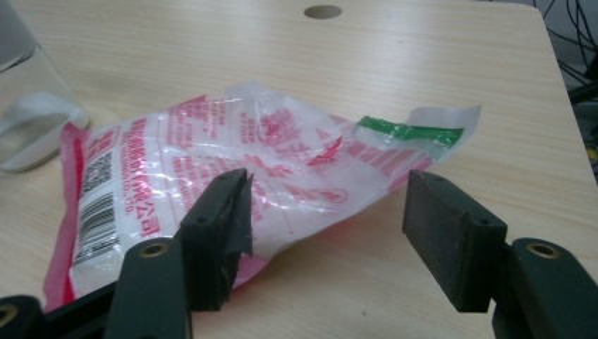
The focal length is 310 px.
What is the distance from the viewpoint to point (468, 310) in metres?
0.073

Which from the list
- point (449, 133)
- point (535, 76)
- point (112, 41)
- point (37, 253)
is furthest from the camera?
point (112, 41)

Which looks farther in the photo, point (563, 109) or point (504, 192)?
point (563, 109)

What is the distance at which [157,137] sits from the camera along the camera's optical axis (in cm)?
16.3

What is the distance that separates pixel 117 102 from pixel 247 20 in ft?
0.636

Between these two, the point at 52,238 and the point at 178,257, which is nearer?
the point at 178,257

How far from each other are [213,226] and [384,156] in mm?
114

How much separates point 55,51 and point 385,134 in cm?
40.8

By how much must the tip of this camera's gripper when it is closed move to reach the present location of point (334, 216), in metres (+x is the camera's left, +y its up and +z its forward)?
(-0.006, -0.012, 0.011)

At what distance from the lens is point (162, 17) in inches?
16.30

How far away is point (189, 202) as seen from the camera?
0.446ft

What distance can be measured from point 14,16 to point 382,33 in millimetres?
310

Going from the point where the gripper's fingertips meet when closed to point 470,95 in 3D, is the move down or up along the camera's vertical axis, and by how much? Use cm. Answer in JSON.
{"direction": "up", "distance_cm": 6.7}

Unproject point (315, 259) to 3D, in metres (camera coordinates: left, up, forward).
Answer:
(-0.009, -0.047, 0.162)

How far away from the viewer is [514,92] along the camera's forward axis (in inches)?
9.69

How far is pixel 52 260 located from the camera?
16.7 centimetres

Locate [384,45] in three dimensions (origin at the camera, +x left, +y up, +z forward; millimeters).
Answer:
(-88, 127, 315)

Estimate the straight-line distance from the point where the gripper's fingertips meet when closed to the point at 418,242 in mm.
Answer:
37

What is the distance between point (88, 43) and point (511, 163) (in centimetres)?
46.0

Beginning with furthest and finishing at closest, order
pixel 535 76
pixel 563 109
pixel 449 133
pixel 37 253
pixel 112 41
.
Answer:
pixel 112 41, pixel 535 76, pixel 563 109, pixel 37 253, pixel 449 133

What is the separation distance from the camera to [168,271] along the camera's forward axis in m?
0.059

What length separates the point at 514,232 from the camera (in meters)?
0.162

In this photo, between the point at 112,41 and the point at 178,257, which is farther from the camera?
the point at 112,41

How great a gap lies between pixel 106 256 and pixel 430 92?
0.817ft

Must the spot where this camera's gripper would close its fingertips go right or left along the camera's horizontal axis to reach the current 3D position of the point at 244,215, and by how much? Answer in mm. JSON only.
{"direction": "left", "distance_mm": 25}

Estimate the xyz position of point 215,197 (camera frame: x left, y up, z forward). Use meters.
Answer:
(0.022, -0.007, 0.082)

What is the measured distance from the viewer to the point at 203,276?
0.230ft
